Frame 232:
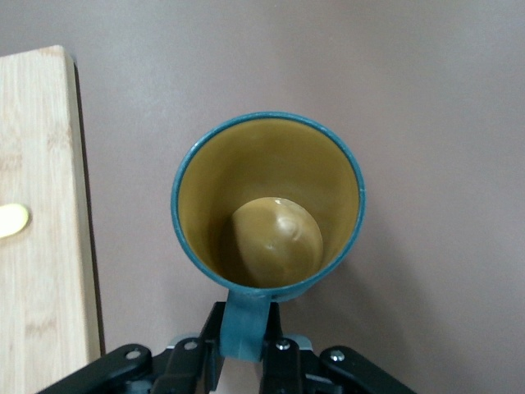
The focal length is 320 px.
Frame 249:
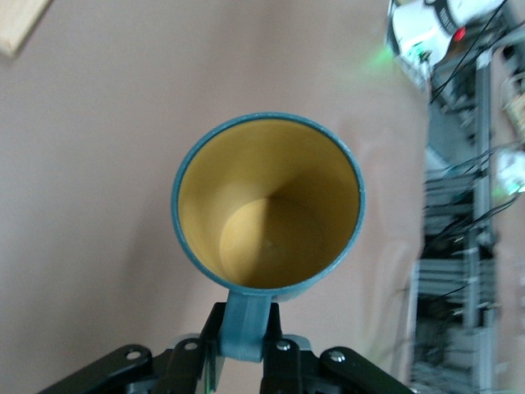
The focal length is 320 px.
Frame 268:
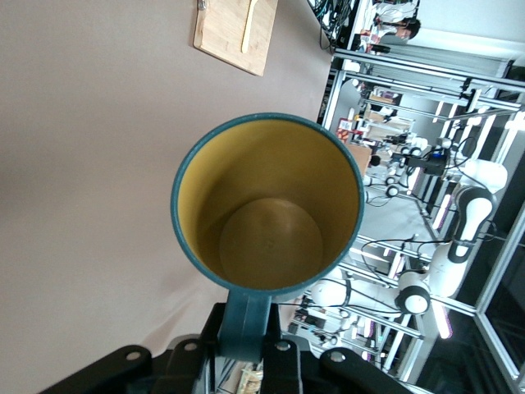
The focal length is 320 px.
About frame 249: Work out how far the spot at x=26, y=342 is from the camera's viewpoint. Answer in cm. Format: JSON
{"answer_cm": 31.8}

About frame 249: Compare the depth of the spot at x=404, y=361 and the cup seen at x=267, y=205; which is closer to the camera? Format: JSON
{"answer": "cup seen at x=267, y=205"}

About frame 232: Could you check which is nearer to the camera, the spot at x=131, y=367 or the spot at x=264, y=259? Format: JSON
{"answer": "spot at x=131, y=367"}

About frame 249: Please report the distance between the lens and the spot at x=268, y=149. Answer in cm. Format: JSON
{"answer_cm": 15.2}

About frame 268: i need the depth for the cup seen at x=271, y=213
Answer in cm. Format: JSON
{"answer_cm": 18.8}

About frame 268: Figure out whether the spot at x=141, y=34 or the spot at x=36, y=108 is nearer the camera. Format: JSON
{"answer": "spot at x=36, y=108"}

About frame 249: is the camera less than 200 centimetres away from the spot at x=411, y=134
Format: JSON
{"answer": true}

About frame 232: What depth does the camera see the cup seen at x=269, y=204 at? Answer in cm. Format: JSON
{"answer_cm": 21.8}

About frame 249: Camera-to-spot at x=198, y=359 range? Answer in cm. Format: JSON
{"answer_cm": 10.9}

